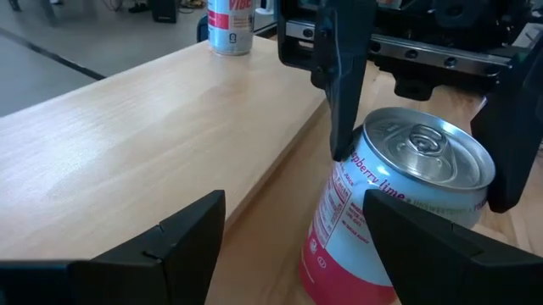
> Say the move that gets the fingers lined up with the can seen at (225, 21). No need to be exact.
7 cm to the left, 9 cm up.
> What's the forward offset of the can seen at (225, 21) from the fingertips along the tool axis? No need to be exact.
25 cm.
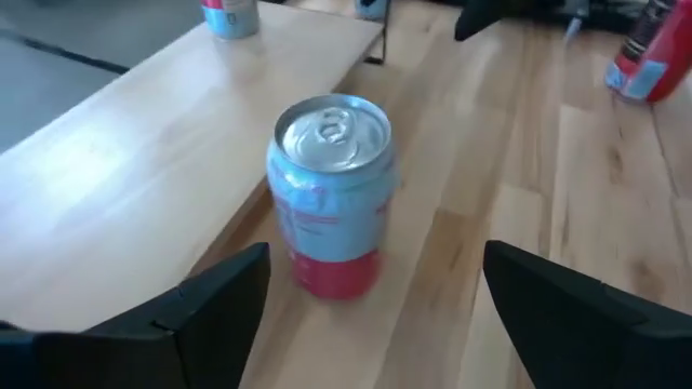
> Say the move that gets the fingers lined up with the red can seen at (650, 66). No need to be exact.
29 cm to the right, 6 cm up.
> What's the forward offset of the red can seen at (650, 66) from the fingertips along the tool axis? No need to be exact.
27 cm.
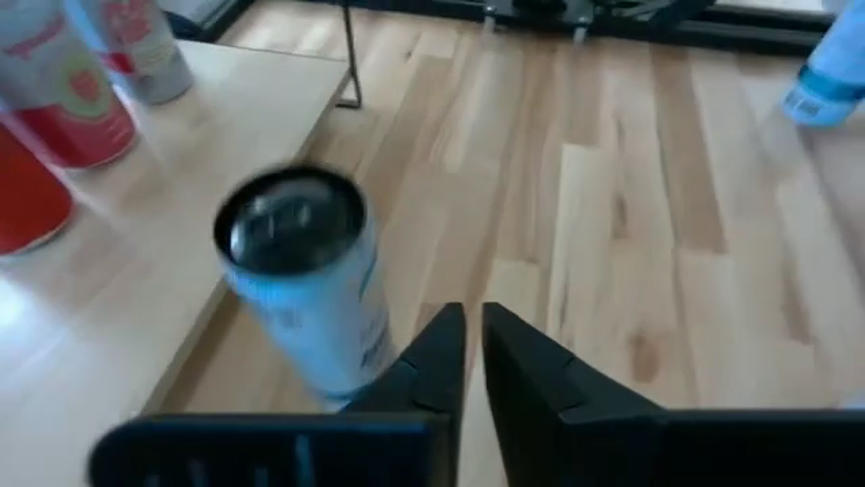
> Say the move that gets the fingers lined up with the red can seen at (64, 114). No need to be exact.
25 cm to the left, 4 cm up.
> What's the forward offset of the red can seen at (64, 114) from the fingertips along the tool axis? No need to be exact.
20 cm.
